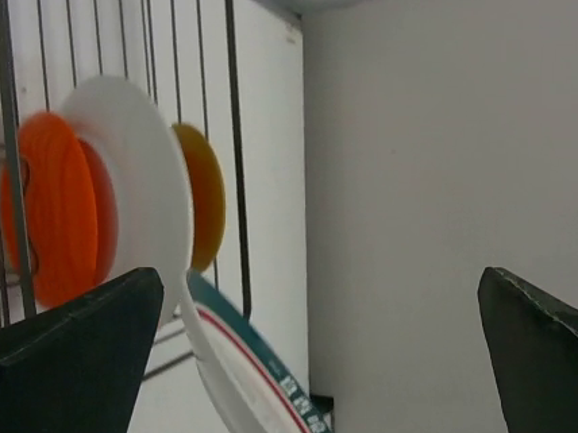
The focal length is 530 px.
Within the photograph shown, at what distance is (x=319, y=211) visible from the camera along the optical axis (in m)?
1.007

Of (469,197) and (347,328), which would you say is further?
(347,328)

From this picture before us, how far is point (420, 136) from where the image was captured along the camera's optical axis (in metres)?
0.897

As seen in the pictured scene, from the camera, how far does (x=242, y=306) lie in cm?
73.3

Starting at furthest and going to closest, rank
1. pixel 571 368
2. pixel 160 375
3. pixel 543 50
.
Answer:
pixel 543 50 → pixel 160 375 → pixel 571 368

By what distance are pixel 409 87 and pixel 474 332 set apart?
0.436m

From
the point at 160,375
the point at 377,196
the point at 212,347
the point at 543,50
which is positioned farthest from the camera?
the point at 377,196

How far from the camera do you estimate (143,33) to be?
23.13 inches

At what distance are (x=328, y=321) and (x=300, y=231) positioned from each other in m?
0.218

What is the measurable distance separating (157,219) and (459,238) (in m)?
0.646

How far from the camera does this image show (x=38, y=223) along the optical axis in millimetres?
365

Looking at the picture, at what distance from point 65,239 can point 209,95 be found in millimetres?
376

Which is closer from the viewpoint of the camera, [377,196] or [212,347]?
[212,347]

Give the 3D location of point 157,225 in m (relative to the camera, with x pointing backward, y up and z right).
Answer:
(-0.348, -0.006, -0.084)

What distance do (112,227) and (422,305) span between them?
679 millimetres

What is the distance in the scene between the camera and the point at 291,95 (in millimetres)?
884

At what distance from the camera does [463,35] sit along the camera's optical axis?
84.8 cm

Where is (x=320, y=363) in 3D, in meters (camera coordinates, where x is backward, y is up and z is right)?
(-1.027, -0.287, 0.063)

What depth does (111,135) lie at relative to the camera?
365 millimetres

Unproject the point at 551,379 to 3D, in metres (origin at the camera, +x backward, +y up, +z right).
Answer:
(-0.095, -0.031, 0.049)

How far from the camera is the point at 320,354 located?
1.026 m

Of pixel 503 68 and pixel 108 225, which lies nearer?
pixel 108 225

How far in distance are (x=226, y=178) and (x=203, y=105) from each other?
101 mm
